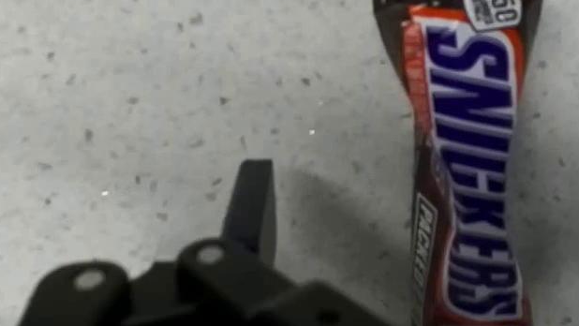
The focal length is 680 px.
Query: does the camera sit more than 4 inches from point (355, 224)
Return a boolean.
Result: True
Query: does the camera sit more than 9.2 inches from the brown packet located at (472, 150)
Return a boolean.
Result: False
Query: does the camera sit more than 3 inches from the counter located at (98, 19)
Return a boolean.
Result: True
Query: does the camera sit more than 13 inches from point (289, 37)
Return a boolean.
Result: False
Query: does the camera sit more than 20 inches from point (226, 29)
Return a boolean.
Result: False
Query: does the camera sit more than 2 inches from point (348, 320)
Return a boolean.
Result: True
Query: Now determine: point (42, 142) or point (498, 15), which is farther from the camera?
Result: point (42, 142)
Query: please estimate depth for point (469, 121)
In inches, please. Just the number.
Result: 5.6
